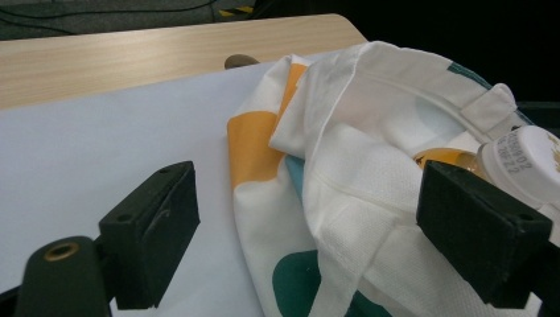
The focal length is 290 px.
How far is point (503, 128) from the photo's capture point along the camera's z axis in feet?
0.673

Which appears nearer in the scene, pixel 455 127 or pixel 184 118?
pixel 455 127

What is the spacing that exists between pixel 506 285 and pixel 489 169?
0.065 metres

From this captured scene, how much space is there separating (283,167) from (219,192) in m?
0.060

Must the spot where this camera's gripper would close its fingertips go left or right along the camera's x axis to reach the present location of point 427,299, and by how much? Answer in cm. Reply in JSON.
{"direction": "right", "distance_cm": 4.2}

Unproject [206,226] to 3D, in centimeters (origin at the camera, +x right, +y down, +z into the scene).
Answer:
(-5.6, 5.2, 21.8)

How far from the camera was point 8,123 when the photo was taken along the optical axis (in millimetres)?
211

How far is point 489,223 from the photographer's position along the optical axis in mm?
69

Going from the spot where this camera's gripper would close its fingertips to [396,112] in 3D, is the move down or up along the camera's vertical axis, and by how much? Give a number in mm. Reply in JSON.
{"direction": "up", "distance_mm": 42}

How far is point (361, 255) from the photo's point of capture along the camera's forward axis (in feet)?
0.424

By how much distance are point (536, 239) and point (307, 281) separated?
150 millimetres

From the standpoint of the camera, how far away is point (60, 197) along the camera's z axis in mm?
197

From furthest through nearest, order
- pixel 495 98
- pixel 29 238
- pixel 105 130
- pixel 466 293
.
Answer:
pixel 105 130, pixel 495 98, pixel 29 238, pixel 466 293

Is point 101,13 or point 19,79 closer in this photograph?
point 19,79

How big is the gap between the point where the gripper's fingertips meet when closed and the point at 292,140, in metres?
0.083

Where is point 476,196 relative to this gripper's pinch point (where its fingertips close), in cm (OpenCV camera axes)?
(4.1, 0.2, -4.0)

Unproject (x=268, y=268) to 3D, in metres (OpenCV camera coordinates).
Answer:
(-0.008, 0.077, 0.199)

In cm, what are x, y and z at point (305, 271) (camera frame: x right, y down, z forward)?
(1.7, 7.7, 19.5)

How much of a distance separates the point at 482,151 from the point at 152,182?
127mm

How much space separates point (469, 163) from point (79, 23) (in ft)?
4.880

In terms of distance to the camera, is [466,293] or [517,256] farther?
[466,293]

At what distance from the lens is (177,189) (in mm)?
76

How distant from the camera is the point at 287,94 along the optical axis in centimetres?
22.7

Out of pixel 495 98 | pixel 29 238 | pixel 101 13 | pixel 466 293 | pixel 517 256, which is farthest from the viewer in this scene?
pixel 101 13

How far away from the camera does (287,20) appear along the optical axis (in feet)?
1.419

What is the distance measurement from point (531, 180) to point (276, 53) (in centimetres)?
33.1

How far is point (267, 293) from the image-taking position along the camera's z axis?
19.4 centimetres
